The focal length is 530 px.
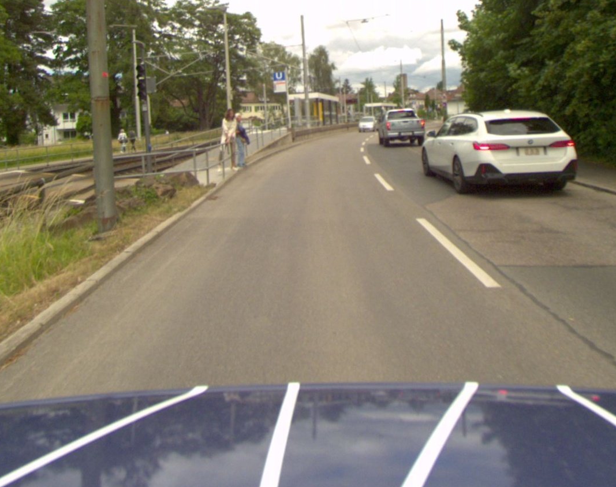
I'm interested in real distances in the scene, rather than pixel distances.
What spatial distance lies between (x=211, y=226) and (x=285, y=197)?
113 inches

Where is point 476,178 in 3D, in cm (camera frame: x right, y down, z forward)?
(273, -108, 862)

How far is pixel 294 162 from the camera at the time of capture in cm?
1920

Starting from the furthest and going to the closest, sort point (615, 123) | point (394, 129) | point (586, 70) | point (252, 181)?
point (394, 129)
point (252, 181)
point (615, 123)
point (586, 70)

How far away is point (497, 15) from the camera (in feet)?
52.8

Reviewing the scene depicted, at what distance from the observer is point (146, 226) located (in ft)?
25.2

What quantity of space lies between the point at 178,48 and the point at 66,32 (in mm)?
10439

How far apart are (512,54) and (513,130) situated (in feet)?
29.4

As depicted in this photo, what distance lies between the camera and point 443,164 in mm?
10728

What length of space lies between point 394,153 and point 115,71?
104 ft

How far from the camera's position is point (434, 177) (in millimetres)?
11765

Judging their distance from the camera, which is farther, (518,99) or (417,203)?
(518,99)

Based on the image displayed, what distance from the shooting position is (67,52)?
1843 inches

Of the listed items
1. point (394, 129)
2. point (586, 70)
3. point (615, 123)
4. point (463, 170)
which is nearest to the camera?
point (463, 170)

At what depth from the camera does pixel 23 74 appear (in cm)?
4258

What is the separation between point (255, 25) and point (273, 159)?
40899 millimetres

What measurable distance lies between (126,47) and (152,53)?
22.1 ft

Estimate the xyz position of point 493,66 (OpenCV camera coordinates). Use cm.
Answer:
(574, -539, 1554)

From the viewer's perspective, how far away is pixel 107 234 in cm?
688

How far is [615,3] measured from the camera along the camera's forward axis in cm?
928

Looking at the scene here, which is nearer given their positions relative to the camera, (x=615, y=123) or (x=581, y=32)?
(x=581, y=32)

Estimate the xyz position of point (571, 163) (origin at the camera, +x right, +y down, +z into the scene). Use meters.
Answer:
(4.02, -1.24, 8.05)

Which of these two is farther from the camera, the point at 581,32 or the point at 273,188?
the point at 273,188
